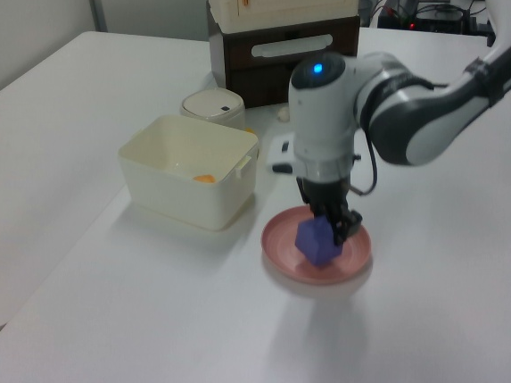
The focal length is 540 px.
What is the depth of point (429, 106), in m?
0.647
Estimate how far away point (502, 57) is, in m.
0.647
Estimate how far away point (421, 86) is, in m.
0.687
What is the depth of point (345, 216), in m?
0.840
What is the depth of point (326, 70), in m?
0.682
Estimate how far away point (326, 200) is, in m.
0.825
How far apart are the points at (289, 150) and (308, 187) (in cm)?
7.0
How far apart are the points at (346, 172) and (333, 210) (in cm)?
8.7
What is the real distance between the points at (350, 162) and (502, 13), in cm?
26.7
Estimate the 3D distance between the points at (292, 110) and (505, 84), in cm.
26.0
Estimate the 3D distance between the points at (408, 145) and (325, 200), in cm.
19.8
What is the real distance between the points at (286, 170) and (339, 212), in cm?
11.3
